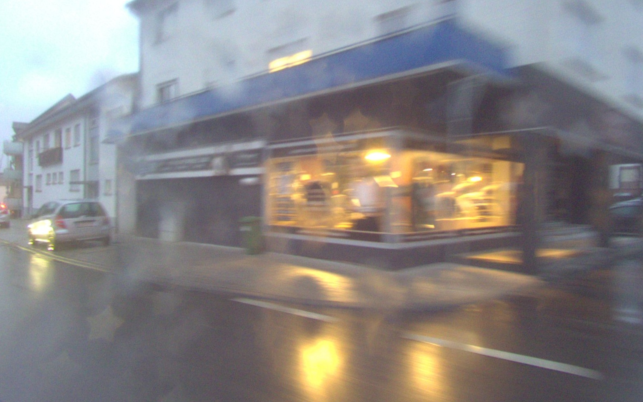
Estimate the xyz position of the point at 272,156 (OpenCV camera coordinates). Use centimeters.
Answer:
(-133, -117, 1099)

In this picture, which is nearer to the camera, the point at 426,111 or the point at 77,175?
the point at 426,111

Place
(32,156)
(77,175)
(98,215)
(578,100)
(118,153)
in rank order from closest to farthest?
(578,100)
(98,215)
(118,153)
(77,175)
(32,156)

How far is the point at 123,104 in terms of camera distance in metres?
19.5

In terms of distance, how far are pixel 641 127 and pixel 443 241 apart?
30.8 ft

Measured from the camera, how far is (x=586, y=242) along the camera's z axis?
12942 mm

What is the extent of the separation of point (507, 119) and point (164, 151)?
11.3m

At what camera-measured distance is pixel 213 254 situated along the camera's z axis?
10.7 metres

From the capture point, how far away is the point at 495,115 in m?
9.07

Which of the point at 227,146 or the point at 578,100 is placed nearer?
the point at 578,100

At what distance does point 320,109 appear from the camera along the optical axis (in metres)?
9.77

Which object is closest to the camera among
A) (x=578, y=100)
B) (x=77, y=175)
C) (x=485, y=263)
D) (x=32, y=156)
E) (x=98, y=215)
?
(x=485, y=263)

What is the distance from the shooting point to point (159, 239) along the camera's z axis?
46.9 ft

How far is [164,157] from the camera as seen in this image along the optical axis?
14531 millimetres

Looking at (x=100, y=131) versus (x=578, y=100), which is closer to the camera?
(x=578, y=100)

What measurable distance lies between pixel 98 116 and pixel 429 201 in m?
20.8

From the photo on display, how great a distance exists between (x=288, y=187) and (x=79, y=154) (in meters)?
20.2

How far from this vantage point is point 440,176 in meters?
9.62

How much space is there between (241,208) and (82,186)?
1740 centimetres

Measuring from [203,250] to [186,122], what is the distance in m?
4.17

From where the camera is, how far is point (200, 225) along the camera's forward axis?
13287 millimetres

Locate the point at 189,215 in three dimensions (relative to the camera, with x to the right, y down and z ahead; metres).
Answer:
(-4.47, 0.46, 13.64)

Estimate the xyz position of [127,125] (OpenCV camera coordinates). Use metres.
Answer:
(-7.74, -2.93, 15.91)
